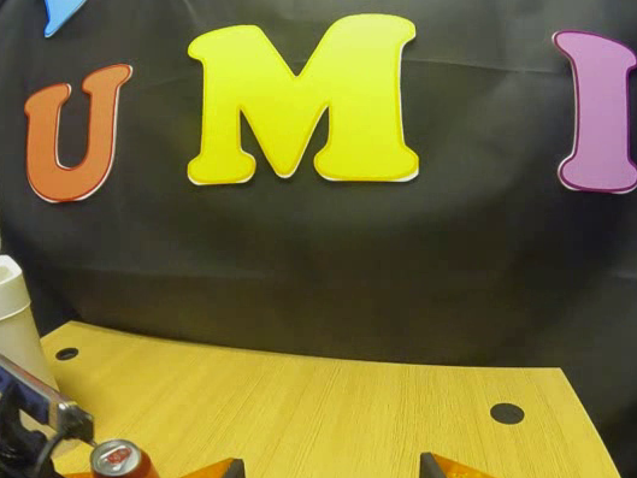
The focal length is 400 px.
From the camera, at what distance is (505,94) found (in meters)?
0.475

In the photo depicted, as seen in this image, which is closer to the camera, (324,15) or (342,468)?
(342,468)

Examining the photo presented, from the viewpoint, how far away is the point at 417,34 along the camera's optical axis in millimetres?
487

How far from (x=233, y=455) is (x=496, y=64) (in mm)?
723

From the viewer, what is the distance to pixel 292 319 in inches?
26.28

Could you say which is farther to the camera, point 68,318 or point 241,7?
point 68,318

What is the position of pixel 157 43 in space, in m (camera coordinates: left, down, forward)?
(0.295, -0.417, 0.581)

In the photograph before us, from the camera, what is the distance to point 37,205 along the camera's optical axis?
2.282 ft

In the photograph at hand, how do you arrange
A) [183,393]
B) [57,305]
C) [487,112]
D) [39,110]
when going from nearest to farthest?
[487,112] < [183,393] < [39,110] < [57,305]

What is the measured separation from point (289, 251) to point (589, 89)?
0.562 metres

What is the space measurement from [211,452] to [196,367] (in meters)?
0.241

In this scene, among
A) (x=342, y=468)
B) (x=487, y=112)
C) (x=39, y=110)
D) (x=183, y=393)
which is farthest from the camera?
(x=39, y=110)

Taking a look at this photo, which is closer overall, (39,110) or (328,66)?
(328,66)

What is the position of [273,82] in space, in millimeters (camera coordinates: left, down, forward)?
(69, -274, 545)

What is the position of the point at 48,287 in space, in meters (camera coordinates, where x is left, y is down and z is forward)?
(0.658, 0.104, 0.767)

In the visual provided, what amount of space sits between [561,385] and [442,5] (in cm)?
75.1

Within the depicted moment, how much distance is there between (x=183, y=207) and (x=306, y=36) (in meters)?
0.373

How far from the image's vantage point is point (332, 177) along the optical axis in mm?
561

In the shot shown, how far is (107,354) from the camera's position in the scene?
0.684 meters

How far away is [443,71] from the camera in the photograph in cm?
49.0

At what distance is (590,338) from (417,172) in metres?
0.469

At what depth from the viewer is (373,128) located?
52.9 centimetres

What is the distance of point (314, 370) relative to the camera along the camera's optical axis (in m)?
0.651
